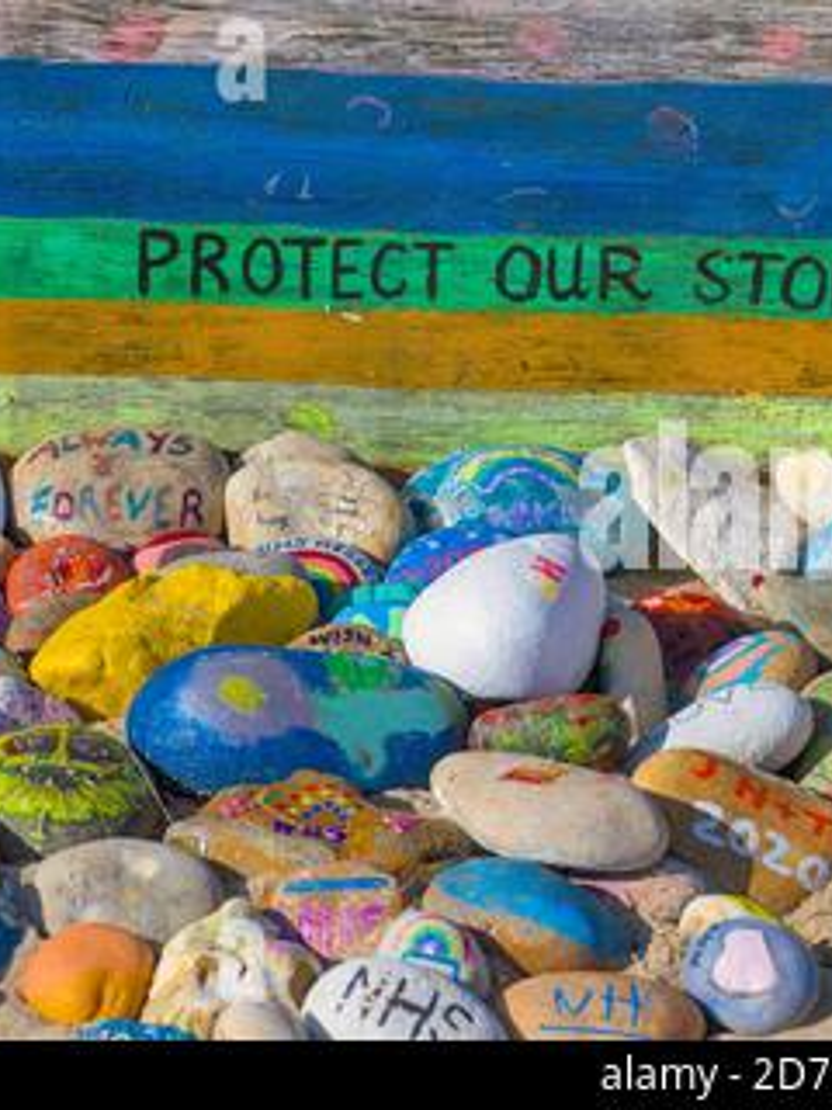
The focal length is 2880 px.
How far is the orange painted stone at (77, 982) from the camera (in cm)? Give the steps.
Edge pixels: (15, 974), (153, 974)
True span ~ 20.1 cm
Span in pixels = 153 - 15 = 138 px
Depth = focal length * true span / span in pixels = 2880 * 20.1 / 138 = 419.5 cm
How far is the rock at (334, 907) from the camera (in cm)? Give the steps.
Edge pixels: (260, 899), (408, 899)
True span ~ 22.3 cm
Span in pixels = 408 - 260 = 148 px
Depth = focal length * true span / span in pixels = 2880 * 22.3 / 148 = 433.9 cm
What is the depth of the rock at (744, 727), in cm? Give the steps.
Edge pixels: (669, 717), (808, 744)
True span ~ 24.2 cm
Span in pixels = sqrt((808 - 669)**2 + (744 - 717)**2) = 142 px
Depth = focal length * true span / span in pixels = 2880 * 24.2 / 142 = 490.8 cm
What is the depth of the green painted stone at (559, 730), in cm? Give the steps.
Edge pixels: (474, 715), (630, 740)
True span ~ 26.8 cm
Span in pixels = sqrt((630 - 474)**2 + (740 - 715)**2) = 158 px
Depth = focal length * true span / span in pixels = 2880 * 26.8 / 158 = 488.5 cm
